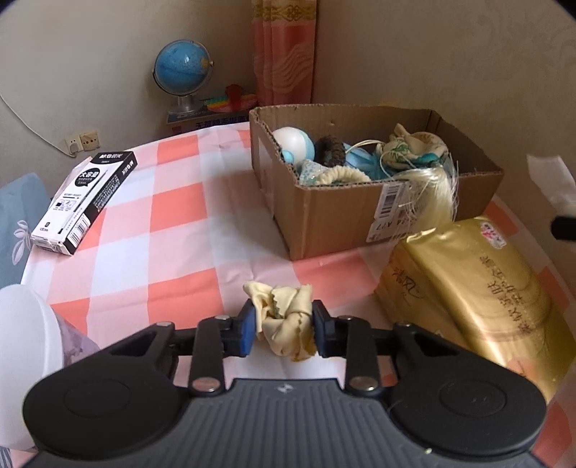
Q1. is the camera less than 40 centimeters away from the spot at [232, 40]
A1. no

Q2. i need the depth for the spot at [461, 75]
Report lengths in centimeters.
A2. ~27.0 centimeters

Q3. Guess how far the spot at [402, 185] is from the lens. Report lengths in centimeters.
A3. ~16.5 centimeters

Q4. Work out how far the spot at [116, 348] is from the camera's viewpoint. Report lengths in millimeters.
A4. ~71 millimeters

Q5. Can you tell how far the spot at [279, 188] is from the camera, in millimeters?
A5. ~188 millimeters

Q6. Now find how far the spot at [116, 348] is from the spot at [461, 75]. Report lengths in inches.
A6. ~18.3 inches

